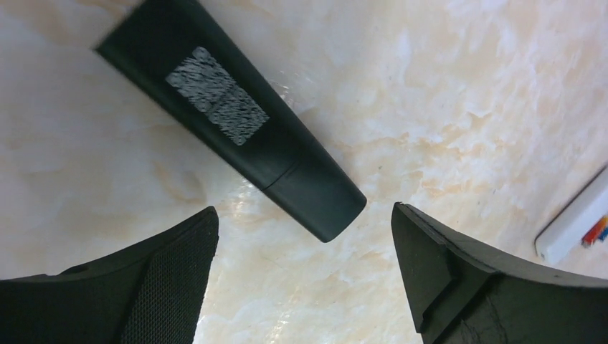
The black remote control lies ahead of the gripper tips, along the gripper axis, by 21 mm.
Compared with the jaws, the black remote control is off to the left.
